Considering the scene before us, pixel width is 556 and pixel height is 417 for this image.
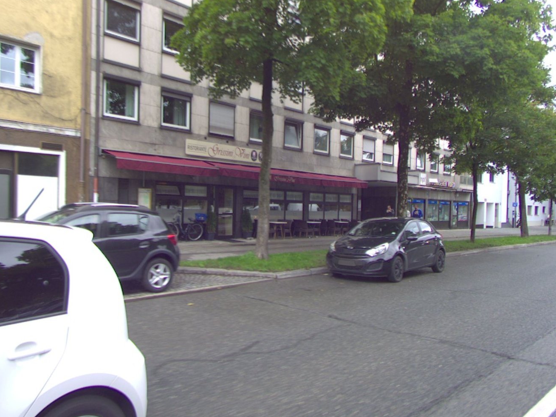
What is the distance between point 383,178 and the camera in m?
24.5

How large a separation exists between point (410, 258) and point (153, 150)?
372 inches

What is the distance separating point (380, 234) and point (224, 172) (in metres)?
7.60

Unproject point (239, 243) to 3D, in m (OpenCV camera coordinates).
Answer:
(-1.48, 1.30, 15.92)

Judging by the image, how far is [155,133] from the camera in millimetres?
15033

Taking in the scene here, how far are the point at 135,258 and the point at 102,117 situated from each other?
790 cm

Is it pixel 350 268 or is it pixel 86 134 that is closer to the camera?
pixel 350 268

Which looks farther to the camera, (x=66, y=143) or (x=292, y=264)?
(x=66, y=143)

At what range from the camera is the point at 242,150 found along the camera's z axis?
1819 centimetres

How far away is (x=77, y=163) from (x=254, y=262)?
22.3 ft

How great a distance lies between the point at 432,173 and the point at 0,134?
28.3 metres

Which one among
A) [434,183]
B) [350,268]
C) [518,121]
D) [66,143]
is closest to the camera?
[350,268]

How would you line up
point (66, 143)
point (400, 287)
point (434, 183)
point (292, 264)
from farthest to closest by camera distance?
point (434, 183), point (66, 143), point (292, 264), point (400, 287)

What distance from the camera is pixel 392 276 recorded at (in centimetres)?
982

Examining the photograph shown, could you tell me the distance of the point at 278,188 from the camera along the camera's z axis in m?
20.2

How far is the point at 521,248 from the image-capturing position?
21398mm

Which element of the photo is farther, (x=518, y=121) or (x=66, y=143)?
(x=518, y=121)

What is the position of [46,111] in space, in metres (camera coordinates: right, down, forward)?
(-7.06, -2.86, 12.17)

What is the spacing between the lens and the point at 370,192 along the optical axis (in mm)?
29920

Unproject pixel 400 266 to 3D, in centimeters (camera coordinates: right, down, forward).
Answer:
(275, 127, 993)

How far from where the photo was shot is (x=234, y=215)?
18.1 metres

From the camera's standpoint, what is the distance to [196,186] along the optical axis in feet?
54.6

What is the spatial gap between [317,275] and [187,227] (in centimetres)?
683
